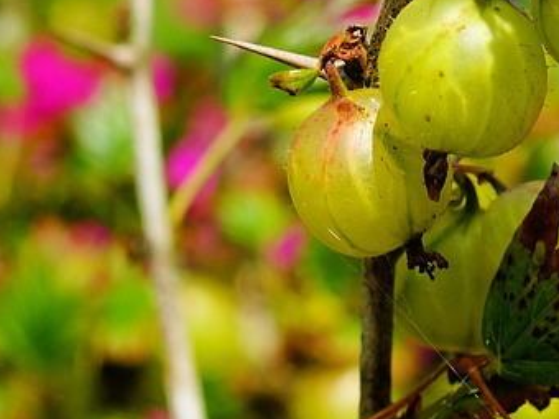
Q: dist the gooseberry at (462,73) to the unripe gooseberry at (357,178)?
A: 0.7 inches.
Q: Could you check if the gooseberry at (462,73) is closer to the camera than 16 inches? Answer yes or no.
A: Yes.
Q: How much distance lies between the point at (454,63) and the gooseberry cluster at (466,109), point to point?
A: 0.2 inches.
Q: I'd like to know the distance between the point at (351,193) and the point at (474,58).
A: 0.8 inches.
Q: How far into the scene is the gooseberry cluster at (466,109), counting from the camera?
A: 9.2 inches.
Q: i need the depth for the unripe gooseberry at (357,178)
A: 9.5 inches.
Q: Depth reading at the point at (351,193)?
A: 9.6 inches.
